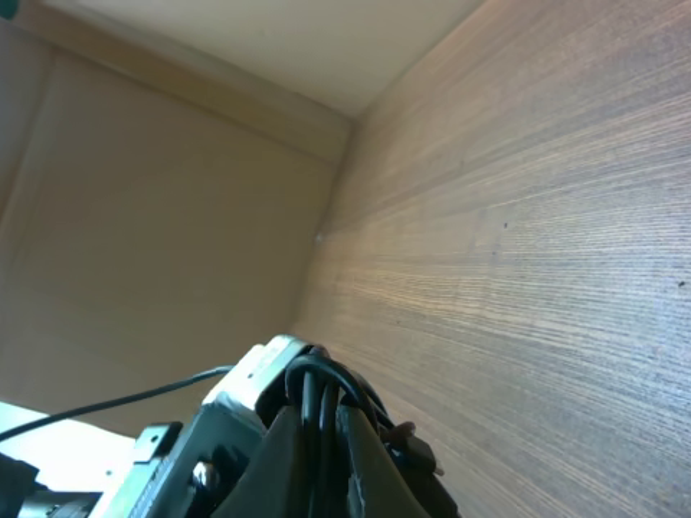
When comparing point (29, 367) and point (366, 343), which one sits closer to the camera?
point (366, 343)

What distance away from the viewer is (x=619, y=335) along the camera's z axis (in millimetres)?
250

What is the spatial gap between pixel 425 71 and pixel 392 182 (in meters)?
0.17

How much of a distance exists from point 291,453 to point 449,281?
375 millimetres

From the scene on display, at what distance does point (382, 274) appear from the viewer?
0.59m

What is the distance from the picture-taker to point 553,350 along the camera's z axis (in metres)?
0.29

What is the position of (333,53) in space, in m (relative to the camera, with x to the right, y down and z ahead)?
(-0.021, -0.347, 0.787)

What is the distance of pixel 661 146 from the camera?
0.27 meters

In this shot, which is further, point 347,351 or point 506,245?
point 347,351

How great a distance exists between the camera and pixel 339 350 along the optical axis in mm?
644

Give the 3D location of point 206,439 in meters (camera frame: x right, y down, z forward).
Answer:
(-0.043, 0.055, 0.141)

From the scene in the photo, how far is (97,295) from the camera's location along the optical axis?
35.50 inches

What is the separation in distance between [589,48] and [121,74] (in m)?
0.87

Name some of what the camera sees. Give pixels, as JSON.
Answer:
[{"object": "cables", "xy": [318, 380]}]

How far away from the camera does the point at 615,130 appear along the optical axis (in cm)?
30.1

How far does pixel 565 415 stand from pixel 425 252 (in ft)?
0.82

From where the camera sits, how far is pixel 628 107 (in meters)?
0.30

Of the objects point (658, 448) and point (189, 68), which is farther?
point (189, 68)
